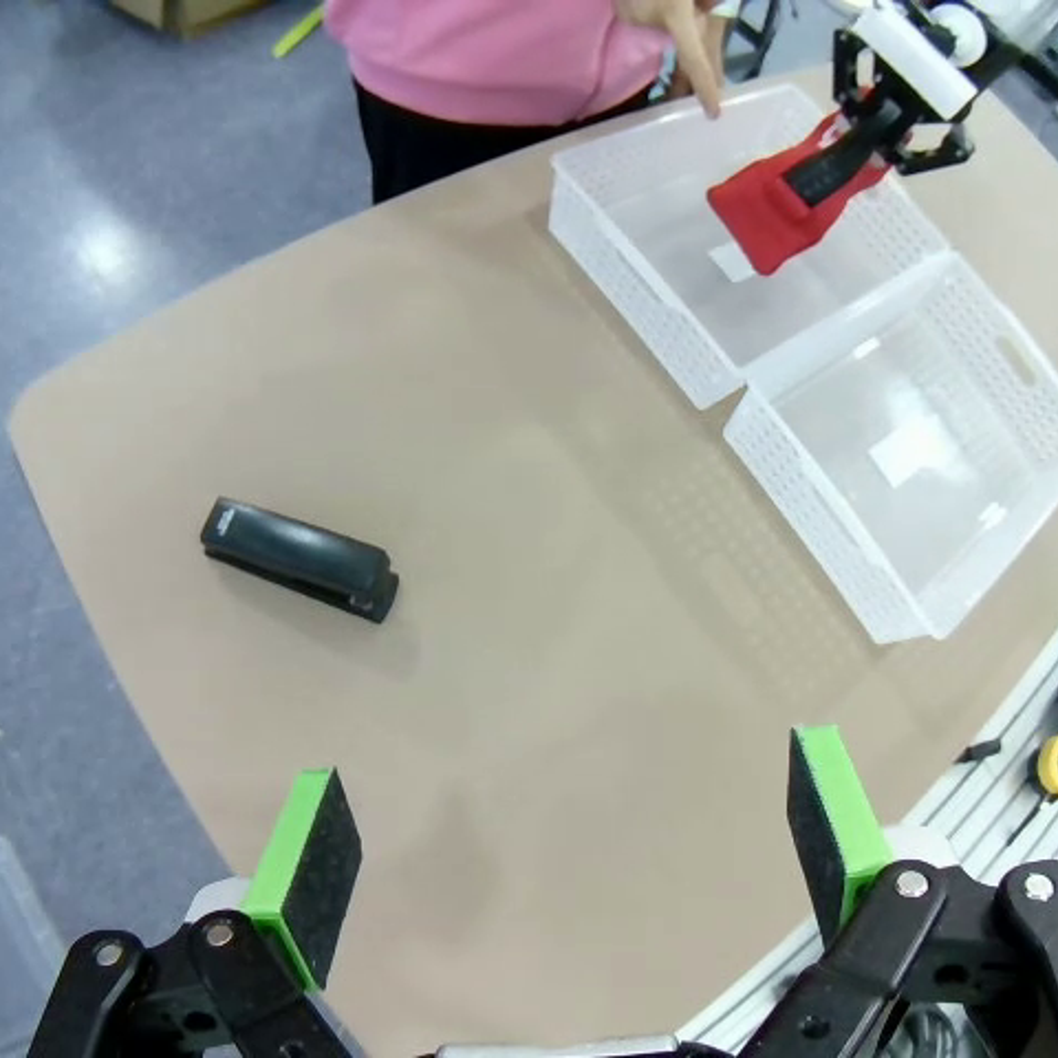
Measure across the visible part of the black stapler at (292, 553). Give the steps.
True size ≈ 12.1 cm
Edge pixels: (205, 522), (395, 591)
Size in pixels = √((395 - 205)² + (591 - 522)²) = 202 px
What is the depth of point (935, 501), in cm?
58.1
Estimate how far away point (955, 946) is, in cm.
7.9
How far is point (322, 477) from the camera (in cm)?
50.6
